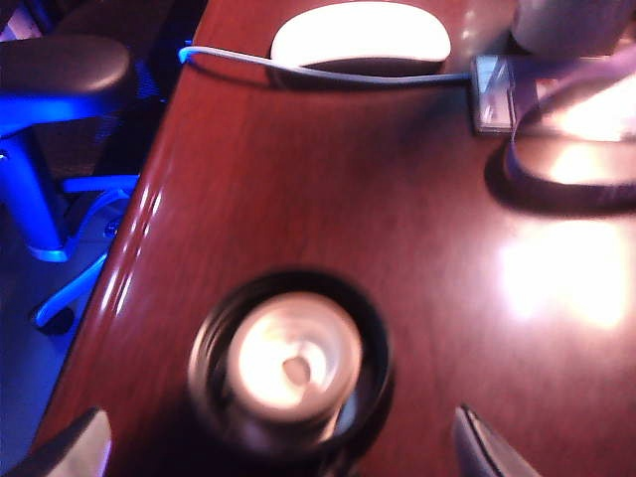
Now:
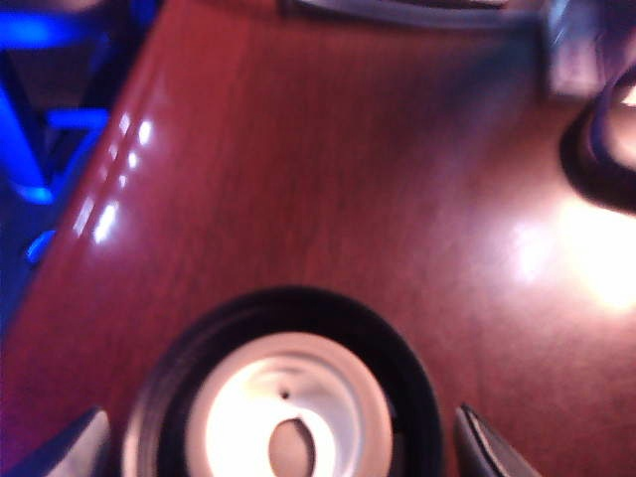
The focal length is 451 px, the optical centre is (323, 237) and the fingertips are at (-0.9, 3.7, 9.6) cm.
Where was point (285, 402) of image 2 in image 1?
[289, 346]
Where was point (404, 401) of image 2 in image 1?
[369, 342]
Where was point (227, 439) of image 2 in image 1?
[253, 366]
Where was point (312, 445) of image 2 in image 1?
[308, 367]
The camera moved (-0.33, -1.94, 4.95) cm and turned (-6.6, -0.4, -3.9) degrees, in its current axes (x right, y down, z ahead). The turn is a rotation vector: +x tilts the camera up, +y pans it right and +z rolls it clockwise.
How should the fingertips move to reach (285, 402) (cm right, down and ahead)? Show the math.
Same point in image 1: (289, 346)
Lens distortion: small
With the camera's turn undone = (289, 346) rotated by (6.6, 0.4, 3.9) degrees = (287, 290)
Disparity in y = 290 − 402 = -112 px
Pixels from centre = 290 − 237 = 53 px
Depth = (focal length × move down − pixels from centre × move ahead) ÷ disparity = (451 × (-1.94) − 53 × 4.95) ÷ (-112) = (-874.94 − 262.35) ÷ (-112) = -1137.29 ÷ (-112) = 10.2 cm
Right of the camera = (x − centre x) × depth ÷ focal length = (285 − 323) × 10.2 ÷ 451 = -0.9 cm
Down from the camera = (y − centre y) × depth ÷ focal length = (402 − 237) × 10.2 ÷ 451 = 3.7 cm
Offset = (right, down, depth) − fingertips = (-0.9, 3.7, 10.2) − (-0.9, 3.7, 9.6) = (0.0, 0.0, 0.6) cm
Between the fingers? maybe
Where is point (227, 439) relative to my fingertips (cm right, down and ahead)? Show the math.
Same point in image 1: (253, 366)
Lens distortion: small
With the camera's turn undone = (253, 366) rotated by (6.6, 0.4, 3.9) degrees = (251, 307)
Disparity in y = 307 − 439 = -132 px
Pixels from centre = 307 − 237 = 70 px
Depth = (focal length × move down − pixels from centre × move ahead) ÷ disparity = (451 × (-1.94) − 70 × 4.95) ÷ (-132) = (-874.94 − 346.5) ÷ (-132) = -1221.44 ÷ (-132) = 9.3 cm
Right of the camera = (x − centre x) × depth ÷ focal length = (227 − 323) × 9.3 ÷ 451 = -2.0 cm
Down from the camera = (y − centre y) × depth ÷ focal length = (439 − 237) × 9.3 ÷ 451 = 4.2 cm
Offset = (right, down, depth) − fingertips = (-2.0, 4.2, 9.3) − (-0.9, 3.7, 9.6) = (-1.1, 0.5, -0.3) cm
Between the fingers? yes
